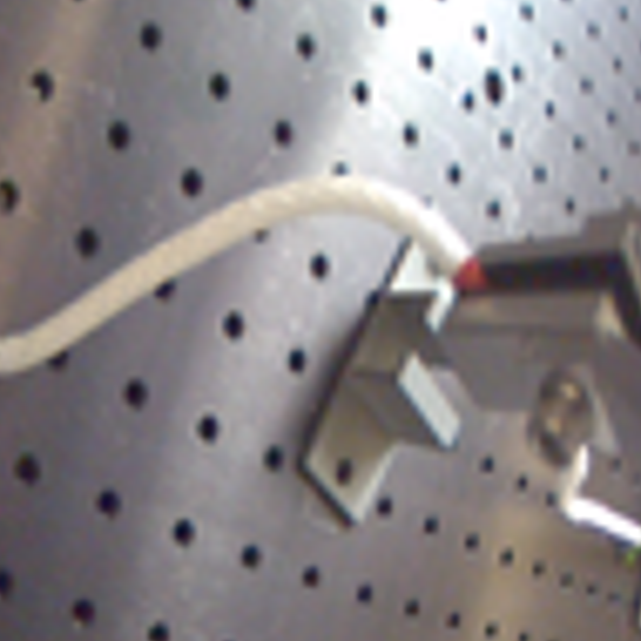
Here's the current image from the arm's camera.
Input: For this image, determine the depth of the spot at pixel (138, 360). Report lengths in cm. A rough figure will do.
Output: It's roughly 20 centimetres from the lens.
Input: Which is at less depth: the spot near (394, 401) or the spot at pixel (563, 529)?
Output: The spot near (394, 401) is the nearer one.
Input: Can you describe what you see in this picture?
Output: A pale cable with a red and black end curves over a grey metal surface dotted with rows of holes, next to an angled metal bracket and other hardware on the right.
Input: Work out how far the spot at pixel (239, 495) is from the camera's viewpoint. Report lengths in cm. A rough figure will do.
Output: About 22 centimetres.
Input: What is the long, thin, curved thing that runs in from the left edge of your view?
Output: It is a cable.
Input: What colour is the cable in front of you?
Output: Off-white.
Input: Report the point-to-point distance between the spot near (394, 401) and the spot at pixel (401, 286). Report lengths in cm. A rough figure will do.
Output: approx 4 centimetres
